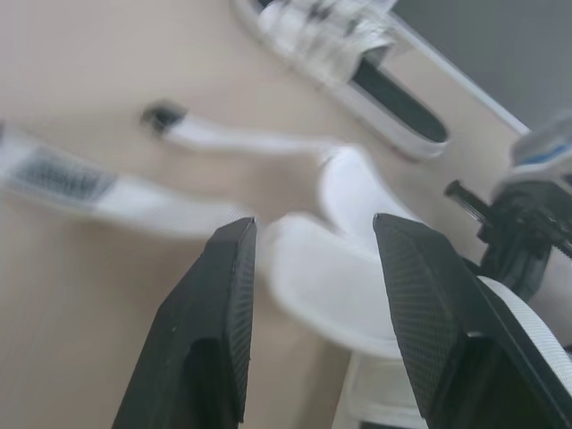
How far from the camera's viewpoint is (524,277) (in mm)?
225

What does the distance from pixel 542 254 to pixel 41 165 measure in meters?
0.30

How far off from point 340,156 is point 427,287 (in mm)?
139

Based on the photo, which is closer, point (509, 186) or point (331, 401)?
point (331, 401)

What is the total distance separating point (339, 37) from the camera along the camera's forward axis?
0.31 metres

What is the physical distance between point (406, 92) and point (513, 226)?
0.19 meters

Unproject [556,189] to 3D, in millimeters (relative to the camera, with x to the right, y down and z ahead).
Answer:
(184, -17, 237)

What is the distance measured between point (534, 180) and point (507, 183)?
0.02 meters

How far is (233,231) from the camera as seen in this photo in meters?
0.09

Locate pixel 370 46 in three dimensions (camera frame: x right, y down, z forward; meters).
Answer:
(0.078, -0.156, 0.325)

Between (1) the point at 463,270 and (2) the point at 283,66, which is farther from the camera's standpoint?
(2) the point at 283,66

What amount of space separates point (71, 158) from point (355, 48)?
0.835ft

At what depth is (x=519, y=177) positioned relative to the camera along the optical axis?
25.7 centimetres

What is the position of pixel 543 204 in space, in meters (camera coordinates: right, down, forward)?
(0.174, -0.007, 0.234)

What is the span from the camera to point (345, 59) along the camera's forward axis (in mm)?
317

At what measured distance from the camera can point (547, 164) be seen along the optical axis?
24.4cm

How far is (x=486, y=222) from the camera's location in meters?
0.26

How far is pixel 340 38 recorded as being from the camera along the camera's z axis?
31.1 cm

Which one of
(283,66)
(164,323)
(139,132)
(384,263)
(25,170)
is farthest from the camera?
(283,66)

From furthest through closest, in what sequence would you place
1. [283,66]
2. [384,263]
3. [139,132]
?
[283,66] → [139,132] → [384,263]

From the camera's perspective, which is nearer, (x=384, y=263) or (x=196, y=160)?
(x=384, y=263)

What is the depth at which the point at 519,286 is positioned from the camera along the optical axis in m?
0.22

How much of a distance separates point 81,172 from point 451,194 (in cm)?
25.3
